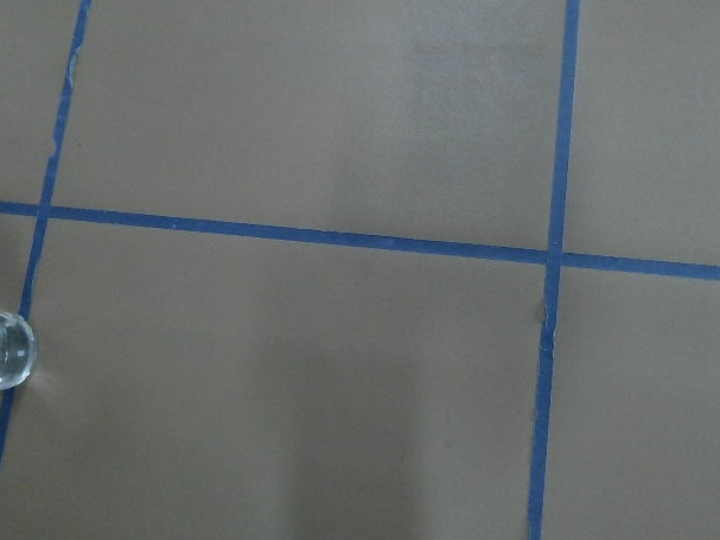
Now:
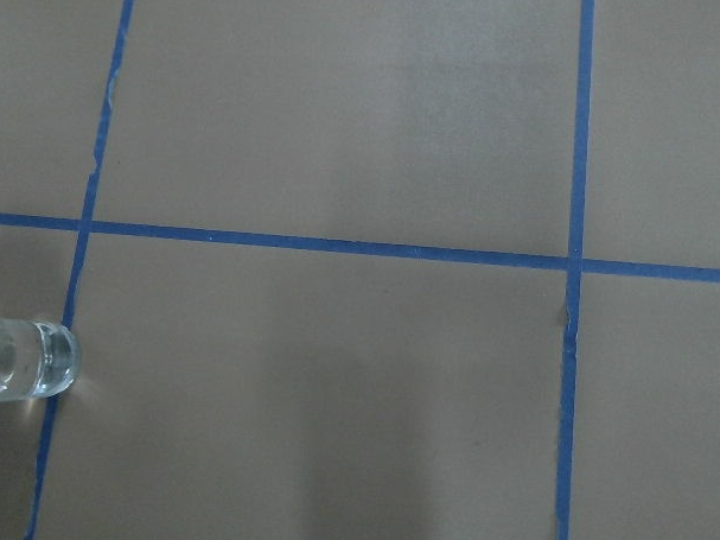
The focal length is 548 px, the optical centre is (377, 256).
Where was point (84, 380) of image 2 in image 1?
[42, 373]
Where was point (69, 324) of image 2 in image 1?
[25, 314]
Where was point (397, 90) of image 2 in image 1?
[373, 72]
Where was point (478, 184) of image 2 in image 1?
[455, 172]
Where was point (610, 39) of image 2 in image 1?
[597, 21]
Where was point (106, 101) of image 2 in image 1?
[66, 80]
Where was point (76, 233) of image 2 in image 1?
[34, 219]
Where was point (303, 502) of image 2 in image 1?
[267, 502]
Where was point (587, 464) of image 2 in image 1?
[562, 466]
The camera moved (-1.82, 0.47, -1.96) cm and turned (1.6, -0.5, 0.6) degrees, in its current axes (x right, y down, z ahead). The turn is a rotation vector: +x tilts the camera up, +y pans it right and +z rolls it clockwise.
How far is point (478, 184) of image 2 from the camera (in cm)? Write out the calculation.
In image 1: (455, 172)
Lens distortion: small
With the camera's turn undone = (455, 172) rotated by (-1.6, 0.5, -0.6) degrees = (459, 187)
Shift in x = 459 − 478 = -19 px
Pixels from centre = 459 − 377 = 82 px
Depth = (focal length × move right − pixels from centre × move ahead) / shift = (548 × (-1.82) − 82 × (-1.96)) / (-19) = (-997.36 − (-160.72)) / (-19) = -836.64 / (-19) = 44.0 cm
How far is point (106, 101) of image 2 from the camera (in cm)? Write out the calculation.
In image 1: (66, 80)
Lens distortion: small
With the camera's turn undone = (66, 80) rotated by (-1.6, 0.5, -0.6) degrees = (73, 101)
Shift in x = 73 − 106 = -33 px
Pixels from centre = 73 − 377 = -304 px
Depth = (focal length × move right − pixels from centre × move ahead) / shift = (548 × (-1.82) − (-304) × (-1.96)) / (-33) = (-997.36 − 595.84) / (-33) = -1593.2 / (-33) = 48.3 cm
